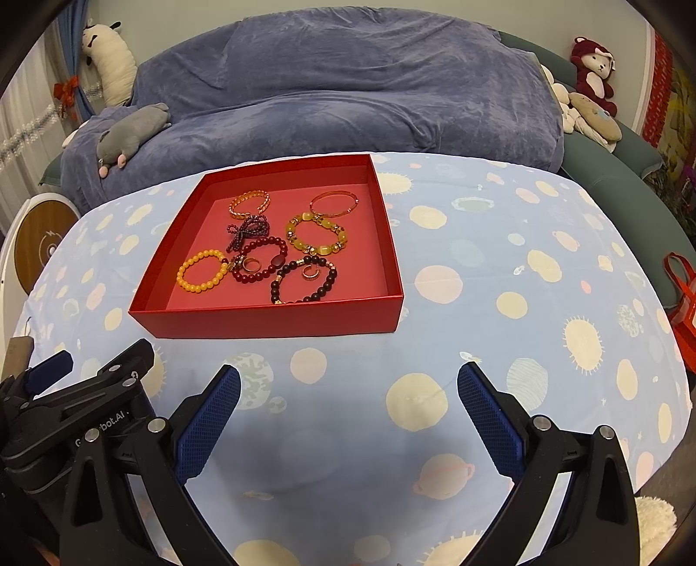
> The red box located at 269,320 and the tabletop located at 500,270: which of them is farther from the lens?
The tabletop is deeper.
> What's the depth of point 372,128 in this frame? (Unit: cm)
Around 74.8 centimetres.
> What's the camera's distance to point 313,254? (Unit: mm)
Somewhere near 278 millimetres.
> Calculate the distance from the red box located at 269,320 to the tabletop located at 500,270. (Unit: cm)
23.8 centimetres or so.
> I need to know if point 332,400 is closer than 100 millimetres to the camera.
No
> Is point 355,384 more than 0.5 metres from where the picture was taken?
No
